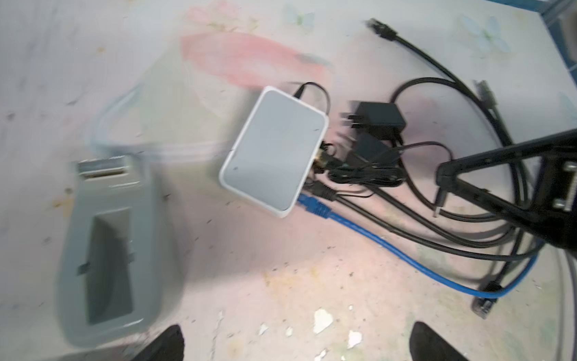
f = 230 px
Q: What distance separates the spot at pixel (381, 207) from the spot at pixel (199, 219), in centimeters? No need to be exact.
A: 19 cm
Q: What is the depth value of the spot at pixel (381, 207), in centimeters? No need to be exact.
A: 26 cm
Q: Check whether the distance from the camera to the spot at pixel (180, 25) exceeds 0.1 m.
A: yes
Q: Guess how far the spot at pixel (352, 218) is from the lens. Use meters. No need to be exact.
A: 0.24 m
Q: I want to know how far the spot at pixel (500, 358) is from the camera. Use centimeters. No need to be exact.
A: 23 cm
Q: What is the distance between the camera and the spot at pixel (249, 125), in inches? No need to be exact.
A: 9 in
